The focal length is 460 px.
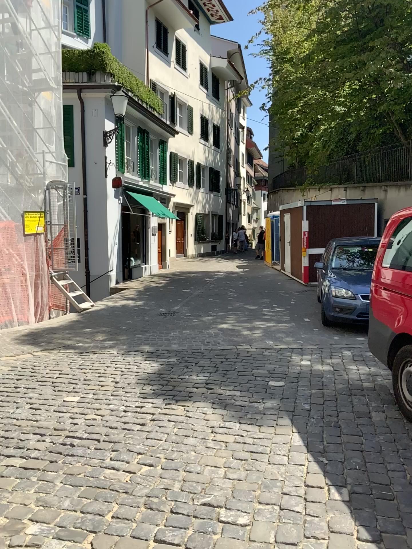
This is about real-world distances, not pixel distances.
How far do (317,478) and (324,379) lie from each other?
202 centimetres

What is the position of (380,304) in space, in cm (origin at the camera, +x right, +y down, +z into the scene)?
(167, 31, 443)

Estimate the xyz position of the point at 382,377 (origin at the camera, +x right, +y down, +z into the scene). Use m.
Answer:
(1.87, 1.12, 4.90)

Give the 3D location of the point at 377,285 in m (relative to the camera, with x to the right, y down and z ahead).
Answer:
(1.69, 0.12, 4.54)

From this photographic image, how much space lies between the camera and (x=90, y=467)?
3.01 metres

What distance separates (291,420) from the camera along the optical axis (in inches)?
153

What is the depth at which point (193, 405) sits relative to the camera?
420 centimetres

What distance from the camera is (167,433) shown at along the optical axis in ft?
11.8

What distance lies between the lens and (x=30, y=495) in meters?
2.67

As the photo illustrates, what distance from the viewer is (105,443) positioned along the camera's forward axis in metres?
3.38

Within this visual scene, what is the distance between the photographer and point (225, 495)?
2738mm

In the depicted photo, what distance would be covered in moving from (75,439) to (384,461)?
222 centimetres

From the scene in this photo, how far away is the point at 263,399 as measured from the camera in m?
4.38

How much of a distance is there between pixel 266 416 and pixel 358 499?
1360 mm

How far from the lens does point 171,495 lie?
8.92 ft
